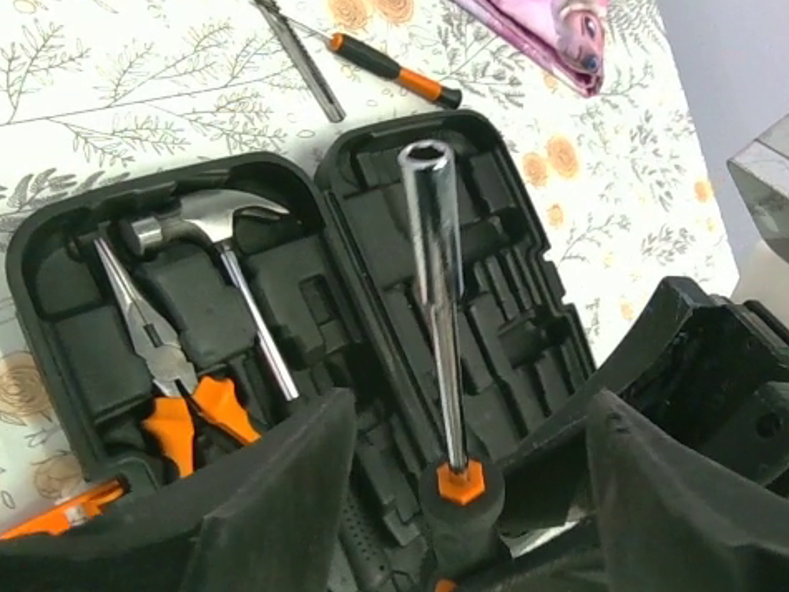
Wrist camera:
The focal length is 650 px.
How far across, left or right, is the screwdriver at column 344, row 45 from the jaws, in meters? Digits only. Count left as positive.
0.079

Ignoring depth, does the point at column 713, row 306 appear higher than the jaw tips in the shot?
yes

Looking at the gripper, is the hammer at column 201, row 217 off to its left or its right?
left

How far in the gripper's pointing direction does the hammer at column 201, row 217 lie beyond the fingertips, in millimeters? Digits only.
144

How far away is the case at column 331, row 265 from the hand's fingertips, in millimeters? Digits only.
202

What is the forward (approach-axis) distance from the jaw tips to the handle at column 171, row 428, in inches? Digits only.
2.3

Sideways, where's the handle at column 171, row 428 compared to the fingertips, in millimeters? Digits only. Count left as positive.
127

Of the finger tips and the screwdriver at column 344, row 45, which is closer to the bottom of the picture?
the finger tips

